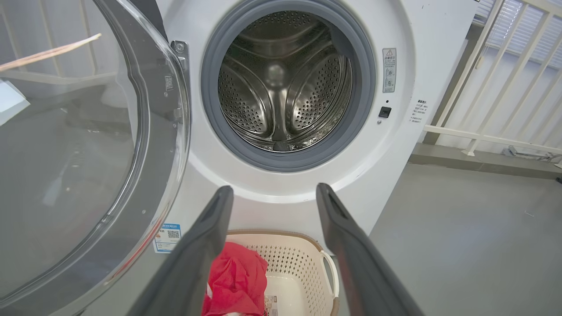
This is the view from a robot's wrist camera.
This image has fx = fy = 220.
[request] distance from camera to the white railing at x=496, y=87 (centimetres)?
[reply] 124.1 cm
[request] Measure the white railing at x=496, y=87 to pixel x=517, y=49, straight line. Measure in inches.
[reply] 8.8 in
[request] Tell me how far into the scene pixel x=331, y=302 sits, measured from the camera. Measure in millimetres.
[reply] 405 mm
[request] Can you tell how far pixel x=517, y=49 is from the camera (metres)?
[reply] 1.112 m
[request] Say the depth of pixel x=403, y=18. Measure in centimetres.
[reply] 34.5 cm
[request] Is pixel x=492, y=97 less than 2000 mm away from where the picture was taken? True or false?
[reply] True
